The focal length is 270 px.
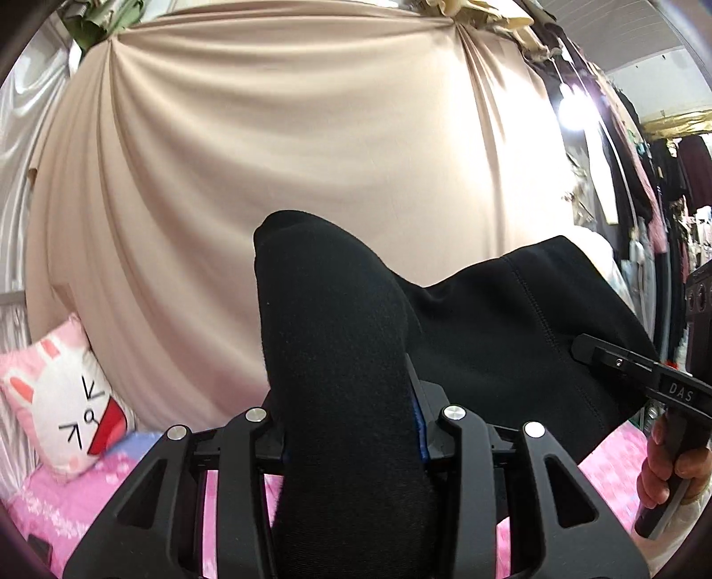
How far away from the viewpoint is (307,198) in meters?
0.45

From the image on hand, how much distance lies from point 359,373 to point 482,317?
0.13m

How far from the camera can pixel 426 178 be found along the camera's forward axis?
50.0 cm

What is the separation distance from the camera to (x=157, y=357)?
49.6 centimetres

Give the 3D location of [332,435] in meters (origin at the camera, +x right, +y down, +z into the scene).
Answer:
(-0.006, 0.041, 0.071)

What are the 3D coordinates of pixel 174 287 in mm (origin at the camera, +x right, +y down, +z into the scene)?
(-352, -7, 452)

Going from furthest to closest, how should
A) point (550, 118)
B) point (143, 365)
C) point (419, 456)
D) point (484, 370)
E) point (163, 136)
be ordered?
point (550, 118) → point (143, 365) → point (163, 136) → point (484, 370) → point (419, 456)

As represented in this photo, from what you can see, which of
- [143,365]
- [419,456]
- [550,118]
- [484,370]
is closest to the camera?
[419,456]

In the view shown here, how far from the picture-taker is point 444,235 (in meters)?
0.54

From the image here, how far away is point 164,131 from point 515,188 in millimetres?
856

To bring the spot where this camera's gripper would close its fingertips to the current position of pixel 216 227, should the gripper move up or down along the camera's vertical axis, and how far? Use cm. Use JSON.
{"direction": "up", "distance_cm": 14.9}

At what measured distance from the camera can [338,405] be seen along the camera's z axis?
0.255 ft

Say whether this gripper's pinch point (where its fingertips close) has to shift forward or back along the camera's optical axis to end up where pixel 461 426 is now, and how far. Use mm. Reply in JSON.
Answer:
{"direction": "back", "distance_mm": 60}

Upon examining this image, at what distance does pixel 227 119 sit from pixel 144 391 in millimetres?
676

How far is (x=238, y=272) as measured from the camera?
46.4 cm

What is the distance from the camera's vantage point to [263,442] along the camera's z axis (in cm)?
7.1

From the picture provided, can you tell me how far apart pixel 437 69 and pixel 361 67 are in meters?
0.19

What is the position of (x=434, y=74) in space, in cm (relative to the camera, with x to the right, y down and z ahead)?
(18.3, -49.3, 45.8)

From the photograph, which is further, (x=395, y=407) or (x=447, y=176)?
(x=447, y=176)

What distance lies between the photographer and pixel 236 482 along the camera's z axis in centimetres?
5.0

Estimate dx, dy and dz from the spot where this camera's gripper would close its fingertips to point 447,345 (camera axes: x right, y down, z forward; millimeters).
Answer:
(61, 0, 39)

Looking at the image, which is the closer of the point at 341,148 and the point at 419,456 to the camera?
the point at 419,456

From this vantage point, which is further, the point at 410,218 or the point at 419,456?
the point at 410,218

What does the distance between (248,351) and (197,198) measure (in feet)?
1.03

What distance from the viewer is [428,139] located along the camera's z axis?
0.48 metres

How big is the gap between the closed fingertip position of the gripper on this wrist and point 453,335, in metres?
0.08

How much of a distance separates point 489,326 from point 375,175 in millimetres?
387
